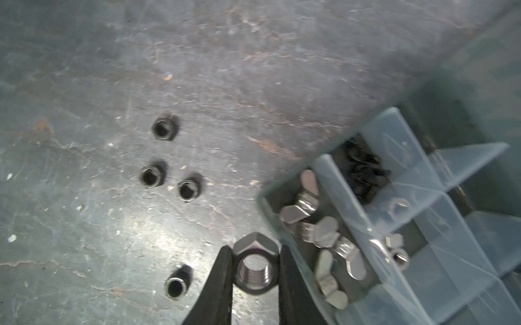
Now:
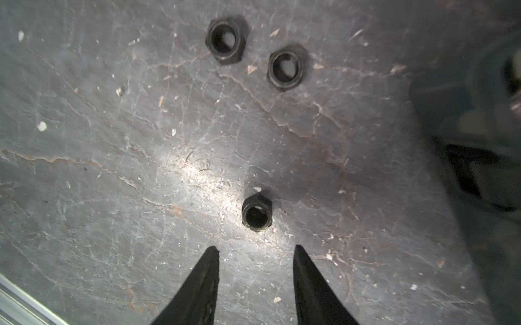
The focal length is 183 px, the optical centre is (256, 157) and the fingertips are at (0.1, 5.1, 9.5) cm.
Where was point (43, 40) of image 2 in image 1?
[26, 178]
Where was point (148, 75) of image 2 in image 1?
[101, 196]
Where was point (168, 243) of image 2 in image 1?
[109, 322]
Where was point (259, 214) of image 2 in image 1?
[178, 286]
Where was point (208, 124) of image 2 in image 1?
[142, 224]
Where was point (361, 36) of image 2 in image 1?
[231, 167]
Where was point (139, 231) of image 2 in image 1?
[85, 316]
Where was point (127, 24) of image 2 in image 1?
[90, 166]
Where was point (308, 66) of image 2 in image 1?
[204, 184]
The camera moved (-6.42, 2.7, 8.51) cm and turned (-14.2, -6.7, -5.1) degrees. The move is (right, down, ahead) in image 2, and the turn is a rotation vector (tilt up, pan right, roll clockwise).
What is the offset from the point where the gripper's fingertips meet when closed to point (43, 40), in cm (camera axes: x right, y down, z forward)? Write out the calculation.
Match in image 1: (26, 178)
Lens distortion: small, but non-square pixels can throw off triangulation
Depth by eye ≈ 12.8 cm
Right of the camera ≈ -15.0 cm
Down from the camera ≈ -7.7 cm
From the fingertips = (right, down, depth) − fingertips = (-15.0, -7.7, 12.8) − (0.1, 5.1, 9.5) = (-15.1, -12.8, 3.3) cm
Would the fingertips close on that exact spot? no
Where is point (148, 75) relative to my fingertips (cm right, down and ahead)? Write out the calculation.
Match in image 1: (101, 196)
Lens distortion: small, but non-square pixels can throw off triangulation
Depth by eye ≈ 12.5 cm
Right of the camera ≈ -7.4 cm
Down from the camera ≈ -5.2 cm
From the fingertips = (right, down, depth) − fingertips = (-7.4, -5.2, 12.5) − (0.1, 5.1, 9.5) = (-7.5, -10.3, 3.0) cm
Would the fingertips close on that exact spot? no
